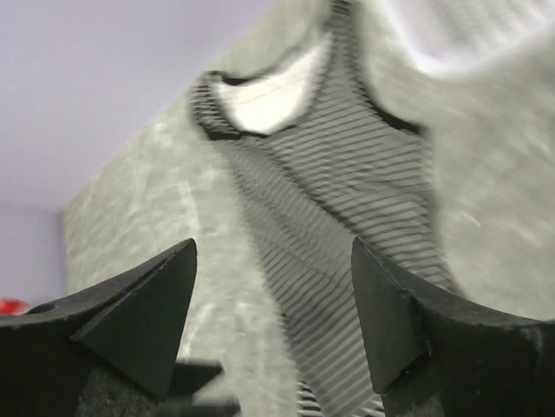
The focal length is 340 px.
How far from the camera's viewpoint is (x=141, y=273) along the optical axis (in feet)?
0.342

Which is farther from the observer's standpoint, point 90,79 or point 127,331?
point 90,79

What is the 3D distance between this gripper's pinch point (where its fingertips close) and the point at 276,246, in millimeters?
312

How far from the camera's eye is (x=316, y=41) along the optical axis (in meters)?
0.465

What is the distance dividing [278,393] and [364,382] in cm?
12.0

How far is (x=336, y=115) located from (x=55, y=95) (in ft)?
1.581

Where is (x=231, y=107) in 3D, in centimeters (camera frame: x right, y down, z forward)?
(-8.4, -15.9, 54.4)

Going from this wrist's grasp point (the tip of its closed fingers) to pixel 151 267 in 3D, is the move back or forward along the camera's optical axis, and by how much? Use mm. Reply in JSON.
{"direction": "back", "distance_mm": 39}

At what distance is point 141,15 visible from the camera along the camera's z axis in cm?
48.8

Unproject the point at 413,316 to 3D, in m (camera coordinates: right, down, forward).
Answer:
(0.029, 0.025, 0.076)

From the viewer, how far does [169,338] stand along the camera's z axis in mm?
115

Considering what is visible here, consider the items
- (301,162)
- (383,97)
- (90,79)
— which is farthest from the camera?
(90,79)

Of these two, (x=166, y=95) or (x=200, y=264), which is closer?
(x=200, y=264)

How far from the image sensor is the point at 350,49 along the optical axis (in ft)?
1.417

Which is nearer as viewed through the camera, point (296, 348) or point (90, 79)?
point (296, 348)

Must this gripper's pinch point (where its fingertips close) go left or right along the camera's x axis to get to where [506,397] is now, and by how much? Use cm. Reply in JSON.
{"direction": "right", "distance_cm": 3.8}

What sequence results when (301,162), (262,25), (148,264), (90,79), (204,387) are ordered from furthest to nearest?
(90,79)
(262,25)
(301,162)
(204,387)
(148,264)

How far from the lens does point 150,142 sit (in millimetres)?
665

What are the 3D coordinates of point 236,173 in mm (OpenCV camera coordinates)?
(-73, -51, 518)

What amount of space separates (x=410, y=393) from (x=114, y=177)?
76.8 cm

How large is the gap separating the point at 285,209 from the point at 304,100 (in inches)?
5.94

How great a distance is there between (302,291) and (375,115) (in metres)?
0.230

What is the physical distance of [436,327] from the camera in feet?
0.209

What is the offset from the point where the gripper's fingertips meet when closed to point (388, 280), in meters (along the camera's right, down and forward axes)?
(0.035, 0.003, -0.051)

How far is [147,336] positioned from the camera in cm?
9.7

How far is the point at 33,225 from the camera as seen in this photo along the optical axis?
2.816ft

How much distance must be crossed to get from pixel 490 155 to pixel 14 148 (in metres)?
0.805
